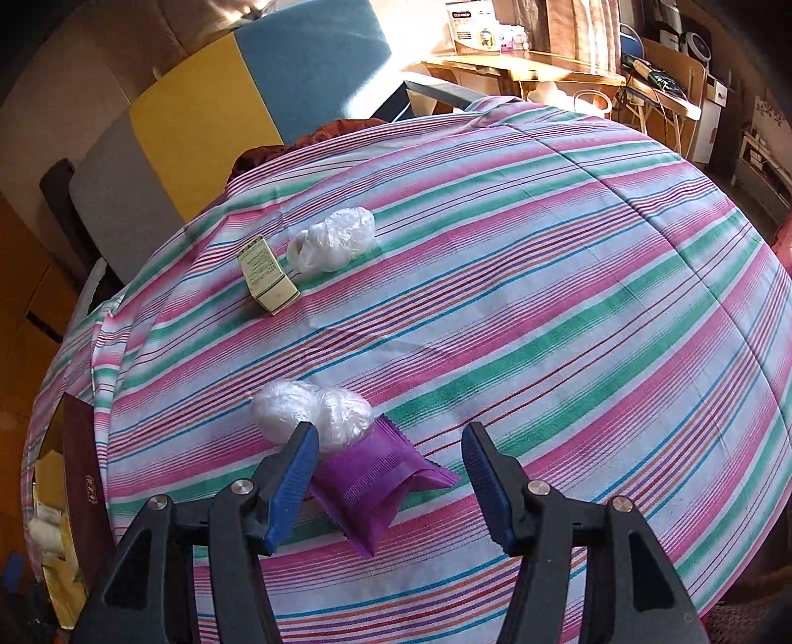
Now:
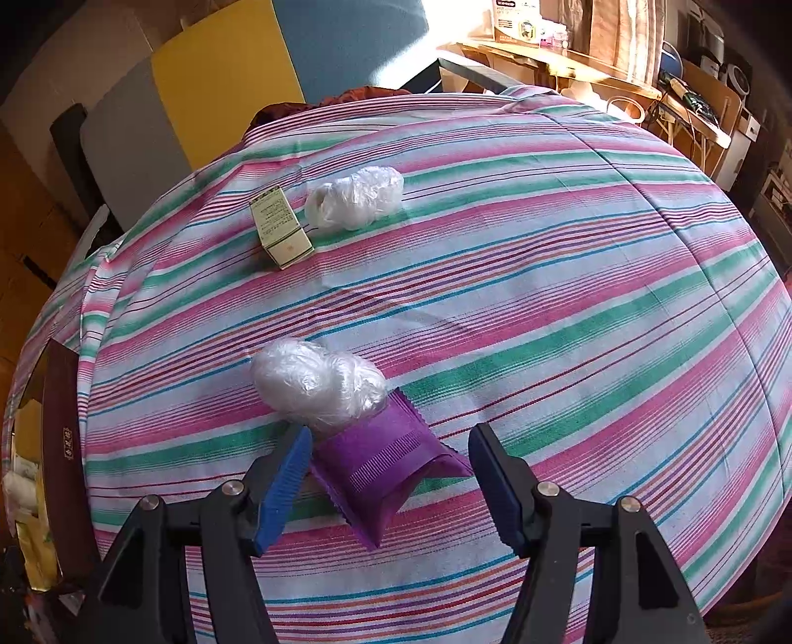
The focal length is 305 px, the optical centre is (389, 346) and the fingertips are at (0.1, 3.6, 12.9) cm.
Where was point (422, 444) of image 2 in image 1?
[404, 461]
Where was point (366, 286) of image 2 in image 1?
[349, 323]
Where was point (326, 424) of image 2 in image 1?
[321, 452]
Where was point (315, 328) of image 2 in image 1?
[307, 366]
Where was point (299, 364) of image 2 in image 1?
[291, 402]
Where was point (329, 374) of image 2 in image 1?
[319, 408]
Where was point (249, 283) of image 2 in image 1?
[245, 330]
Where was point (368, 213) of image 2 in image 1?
[344, 254]
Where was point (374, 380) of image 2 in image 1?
[360, 409]
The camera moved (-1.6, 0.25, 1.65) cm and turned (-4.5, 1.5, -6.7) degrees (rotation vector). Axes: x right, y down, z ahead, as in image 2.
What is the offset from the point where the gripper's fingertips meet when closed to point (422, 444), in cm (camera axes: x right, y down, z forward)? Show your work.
Match in image 1: (404, 461)
Lens distortion: small
Without the rotation = (404, 461) rotated by (4.5, -1.5, 6.7) degrees = (384, 435)
Shift in x = 384 - 422 = -38 px
Pixels from centre = 384 - 389 = -5 px
Depth = (focal length * move right - pixels from centre * move ahead) / shift = (305 * (-1.6) - (-5) * 1.65) / (-38) = (-488 - (-8.25)) / (-38) = -479.75 / (-38) = 12.6 cm
Right of the camera ~ 1.4 cm
Down from the camera ~ 4.2 cm
Offset = (right, down, depth) - fingertips = (1.4, 4.2, 12.6) - (0.1, 3.6, 12.9) = (1.3, 0.6, -0.3) cm
If I closed now, would that point be between the fingertips? yes
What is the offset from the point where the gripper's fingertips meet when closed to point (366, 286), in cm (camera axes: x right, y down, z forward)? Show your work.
Match in image 1: (349, 323)
Lens distortion: small
Without the rotation = (349, 323) rotated by (4.5, -1.5, 6.7) degrees = (345, 294)
Shift in x = 345 - 366 = -21 px
Pixels from centre = 345 - 389 = -44 px
Depth = (focal length * move right - pixels from centre * move ahead) / shift = (305 * (-1.6) - (-44) * 1.65) / (-21) = (-488 - (-72.6)) / (-21) = -415.4 / (-21) = 19.8 cm
Right of the camera = (x - centre x) * depth / focal length = (366 - 389) * 19.8 / 305 = -1.5 cm
Down from the camera = (y - centre y) * depth / focal length = (286 - 346) * 19.8 / 305 = -3.9 cm
Offset = (right, down, depth) - fingertips = (-1.5, -3.9, 19.8) - (0.1, 3.6, 12.9) = (-1.6, -7.5, 6.9) cm
If I closed now, would that point be between the fingertips? no
